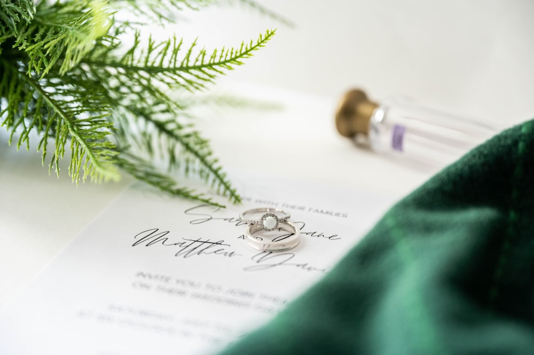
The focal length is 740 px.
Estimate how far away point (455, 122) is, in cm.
37.4
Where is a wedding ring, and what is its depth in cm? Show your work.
Position in the image: (273, 238)
Endpoints: (245, 238), (299, 236)
Size in pixels = sqrt((299 - 245)^2 + (238 - 236)^2) = 54 px
Real size: about 2.1 cm
Distance from the camera = focal length * real size / size in pixels = 740 * 2.1 / 54 = 28.8 cm
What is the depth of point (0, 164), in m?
0.33
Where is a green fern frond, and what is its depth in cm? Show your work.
Position in the image: (178, 64)
Endpoints: (87, 63), (273, 36)
Size in pixels = sqrt((273 - 87)^2 + (63 - 36)^2) = 188 px
Real size: about 7.3 cm
Distance from the camera = focal length * real size / size in pixels = 740 * 7.3 / 188 = 28.7 cm
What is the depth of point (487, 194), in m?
0.26
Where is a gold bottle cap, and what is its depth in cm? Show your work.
Position in the image: (354, 113)
Endpoints: (346, 136), (361, 90)
Size in pixels = sqrt((361 - 346)^2 + (136 - 90)^2) = 48 px
Real size: about 2.6 cm
Distance from the camera = focal length * real size / size in pixels = 740 * 2.6 / 48 = 40.1 cm
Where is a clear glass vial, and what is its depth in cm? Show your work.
Position in the image: (409, 129)
Endpoints: (337, 115), (494, 134)
Size in pixels = sqrt((494 - 337)^2 + (134 - 115)^2) = 158 px
Real size: about 8.1 cm
Distance from the camera = focal length * real size / size in pixels = 740 * 8.1 / 158 = 37.9 cm
